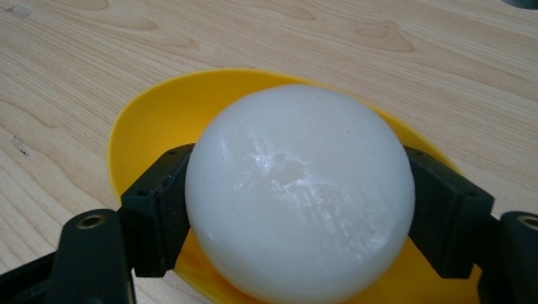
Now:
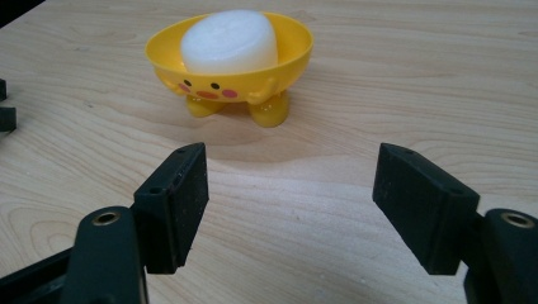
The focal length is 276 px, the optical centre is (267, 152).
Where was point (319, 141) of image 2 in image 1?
out of view
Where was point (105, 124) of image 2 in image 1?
[46, 204]
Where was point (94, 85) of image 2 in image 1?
[33, 103]
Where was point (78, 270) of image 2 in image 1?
on the gripper
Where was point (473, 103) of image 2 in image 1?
out of view
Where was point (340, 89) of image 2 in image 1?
hidden
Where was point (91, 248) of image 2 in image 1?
on the gripper
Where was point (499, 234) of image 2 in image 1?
on the gripper
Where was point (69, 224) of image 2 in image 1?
out of view
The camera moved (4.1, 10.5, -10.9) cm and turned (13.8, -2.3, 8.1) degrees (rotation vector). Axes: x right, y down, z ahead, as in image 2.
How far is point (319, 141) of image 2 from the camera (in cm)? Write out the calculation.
In image 1: out of view, so can't triangulate
Depth ≈ 19.3 cm
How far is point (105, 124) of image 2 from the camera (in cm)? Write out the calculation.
In image 1: (46, 204)
Lens distortion: small
Without the rotation = (46, 204) rotated by (-13.8, 2.3, -8.1) degrees = (59, 308)
Shift in y = 308 − 124 = 184 px
Pixels from centre = 308 − 152 = 156 px
Depth = (focal length × move down − pixels from centre × move ahead) / shift = (276 × 10.5 − 156 × (-10.9)) / 184 = (2898 − (-1700.4)) / 184 = 4598.4 / 184 = 25.0 cm
